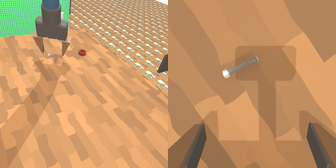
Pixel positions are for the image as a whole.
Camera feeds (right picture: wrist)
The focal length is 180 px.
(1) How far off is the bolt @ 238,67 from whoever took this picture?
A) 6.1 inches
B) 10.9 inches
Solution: A
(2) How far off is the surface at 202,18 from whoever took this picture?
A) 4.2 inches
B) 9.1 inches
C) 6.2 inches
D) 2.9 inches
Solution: C
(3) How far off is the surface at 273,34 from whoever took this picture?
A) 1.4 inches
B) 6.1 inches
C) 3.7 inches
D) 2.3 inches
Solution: B
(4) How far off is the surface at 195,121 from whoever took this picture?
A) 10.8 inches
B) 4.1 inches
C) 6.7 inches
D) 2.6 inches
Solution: C
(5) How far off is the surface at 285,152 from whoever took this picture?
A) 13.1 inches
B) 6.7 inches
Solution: B
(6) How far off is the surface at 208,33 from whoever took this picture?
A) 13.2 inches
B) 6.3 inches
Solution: B
